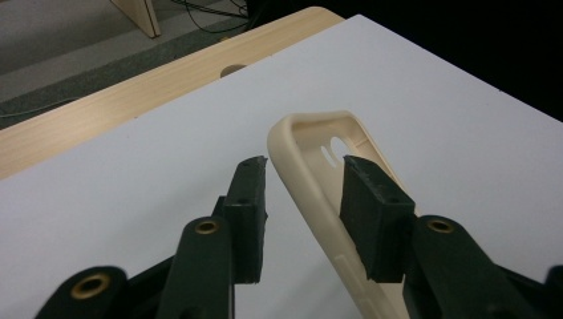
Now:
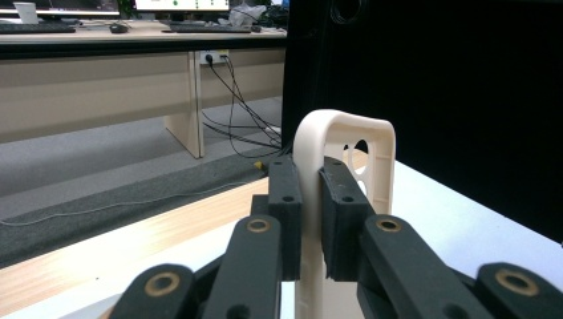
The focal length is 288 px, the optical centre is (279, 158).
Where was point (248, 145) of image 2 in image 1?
[213, 17]
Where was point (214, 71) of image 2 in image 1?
out of view
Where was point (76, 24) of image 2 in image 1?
out of view
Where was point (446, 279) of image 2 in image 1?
on the gripper
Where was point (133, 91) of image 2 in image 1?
out of view
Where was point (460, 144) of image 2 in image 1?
out of view
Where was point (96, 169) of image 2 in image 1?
[32, 59]
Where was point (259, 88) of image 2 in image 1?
out of view
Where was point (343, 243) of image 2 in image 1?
on the gripper
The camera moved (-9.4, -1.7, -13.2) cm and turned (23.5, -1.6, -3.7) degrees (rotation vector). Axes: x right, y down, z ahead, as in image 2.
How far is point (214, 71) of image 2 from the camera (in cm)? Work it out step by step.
In image 1: out of view, so can't triangulate
Estimated depth ≈ 160.6 cm
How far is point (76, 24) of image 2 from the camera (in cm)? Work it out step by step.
In image 1: out of view, so can't triangulate
Estimated depth ≈ 136.8 cm
